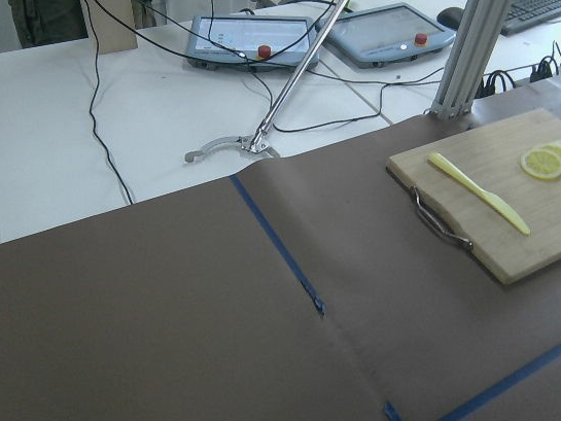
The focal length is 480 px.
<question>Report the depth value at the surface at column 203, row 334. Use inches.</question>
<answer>19.4 in</answer>
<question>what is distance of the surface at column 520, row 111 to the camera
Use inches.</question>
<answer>32.8 in</answer>
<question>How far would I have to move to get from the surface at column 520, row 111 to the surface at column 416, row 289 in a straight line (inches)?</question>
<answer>18.3 in</answer>
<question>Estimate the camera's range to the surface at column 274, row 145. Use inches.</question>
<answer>35.2 in</answer>
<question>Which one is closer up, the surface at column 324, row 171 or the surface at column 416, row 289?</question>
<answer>the surface at column 416, row 289</answer>
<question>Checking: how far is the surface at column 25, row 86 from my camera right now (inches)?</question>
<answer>38.2 in</answer>
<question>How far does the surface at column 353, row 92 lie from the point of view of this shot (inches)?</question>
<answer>41.0 in</answer>
